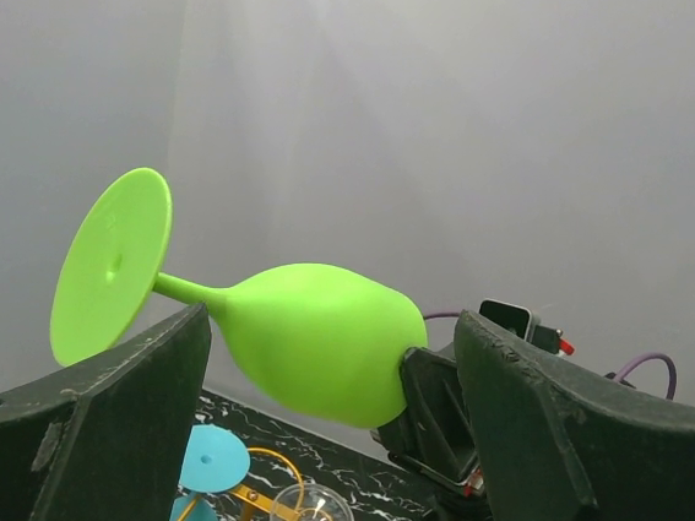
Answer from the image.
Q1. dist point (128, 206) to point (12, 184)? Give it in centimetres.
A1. 58.1 cm

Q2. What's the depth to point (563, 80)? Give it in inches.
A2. 26.9 in

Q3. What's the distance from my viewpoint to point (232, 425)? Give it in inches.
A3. 35.7 in

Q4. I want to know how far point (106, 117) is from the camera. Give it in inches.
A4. 28.8 in

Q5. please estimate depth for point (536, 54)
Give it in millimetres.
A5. 681 mm

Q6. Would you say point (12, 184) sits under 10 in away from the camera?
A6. no

